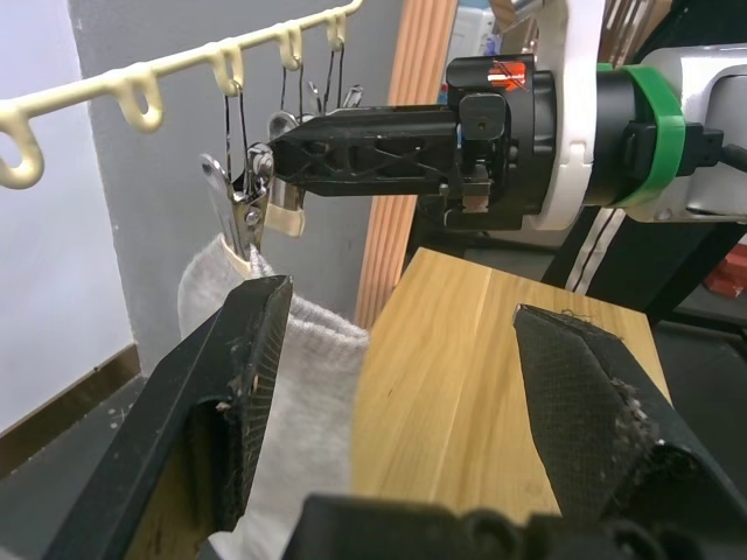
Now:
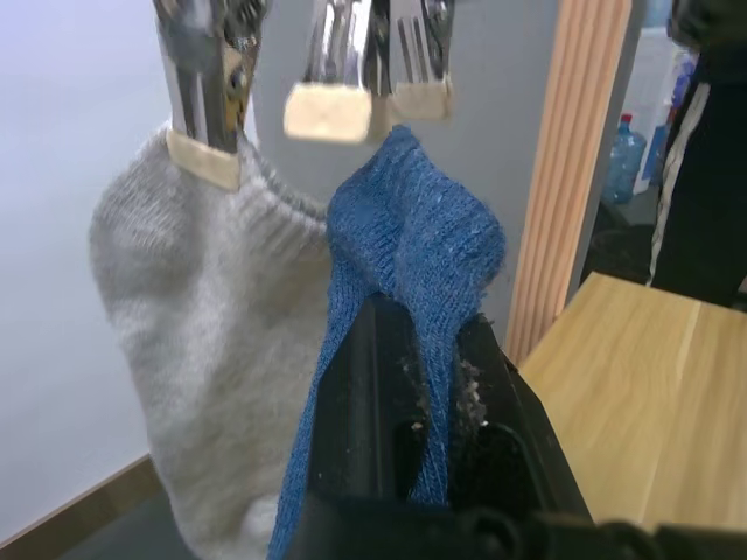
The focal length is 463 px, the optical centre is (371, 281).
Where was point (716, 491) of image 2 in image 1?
[495, 400]
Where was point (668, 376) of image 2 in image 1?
[470, 327]
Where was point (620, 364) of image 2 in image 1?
[439, 321]
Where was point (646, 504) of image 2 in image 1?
[453, 418]
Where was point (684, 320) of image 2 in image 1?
[480, 284]
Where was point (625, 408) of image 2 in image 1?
[442, 353]
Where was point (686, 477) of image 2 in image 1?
[479, 394]
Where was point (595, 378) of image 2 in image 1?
[423, 333]
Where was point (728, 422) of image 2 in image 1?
[504, 355]
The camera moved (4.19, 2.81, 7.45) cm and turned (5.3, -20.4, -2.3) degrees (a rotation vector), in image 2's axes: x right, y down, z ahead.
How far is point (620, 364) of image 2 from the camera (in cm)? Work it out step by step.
Same point in image 1: (439, 321)
Lens distortion: small
Corrected for the turn = (439, 321) rotated by (-5.3, 20.4, 2.3) degrees = (625, 380)
Parallax in y = 380 - 364 = 16 px
Pixels from centre = 380 - 281 = 99 px
Depth = (focal length * move down - pixels from centre * move ahead) / parallax = (463 * 2.81 - 99 * 7.45) / 16 = (1301.03 - 737.55) / 16 = 563.48 / 16 = 35.2 cm
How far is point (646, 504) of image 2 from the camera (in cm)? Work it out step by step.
Same point in image 1: (453, 418)
Lens distortion: small
Corrected for the turn = (453, 418) rotated by (-5.3, 20.4, 2.3) degrees = (642, 498)
Parallax in y = 498 - 504 = -6 px, too small to triangulate
Depth by eye ≈ 25.8 cm
